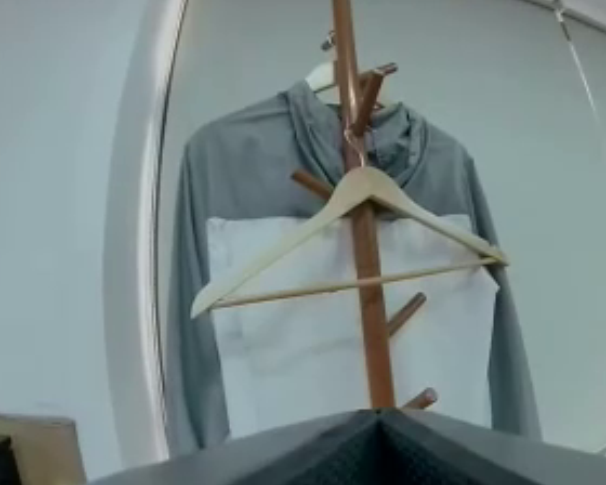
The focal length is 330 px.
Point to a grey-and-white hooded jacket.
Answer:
(336, 280)

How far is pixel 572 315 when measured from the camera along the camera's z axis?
0.85m

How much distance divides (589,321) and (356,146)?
1101 millimetres

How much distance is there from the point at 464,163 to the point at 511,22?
1.26m

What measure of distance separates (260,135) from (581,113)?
4.744ft

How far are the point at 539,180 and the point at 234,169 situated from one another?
1059 mm

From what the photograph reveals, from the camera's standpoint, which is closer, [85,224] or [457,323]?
[457,323]

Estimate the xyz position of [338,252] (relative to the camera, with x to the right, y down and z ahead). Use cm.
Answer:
(5.0, 1.4, 46.0)

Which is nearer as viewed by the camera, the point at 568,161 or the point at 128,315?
the point at 128,315

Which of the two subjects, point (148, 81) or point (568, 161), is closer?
point (148, 81)

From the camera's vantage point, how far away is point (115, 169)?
0.69 m

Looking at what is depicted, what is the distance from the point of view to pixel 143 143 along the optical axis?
0.82 m

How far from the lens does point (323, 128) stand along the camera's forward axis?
458mm

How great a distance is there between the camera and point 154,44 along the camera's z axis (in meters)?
0.85

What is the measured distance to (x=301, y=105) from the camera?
46.4cm

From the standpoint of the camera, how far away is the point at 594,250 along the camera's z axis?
908 mm

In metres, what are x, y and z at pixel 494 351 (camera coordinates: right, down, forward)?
(0.295, 0.176, 0.438)

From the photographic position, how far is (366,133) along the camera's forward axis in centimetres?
47.6
